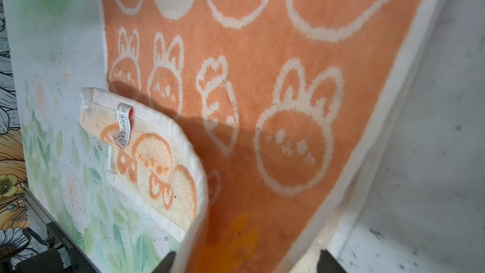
TCP correction for the small printed label at (124, 110): Left by 4.2in, up by 1.0in
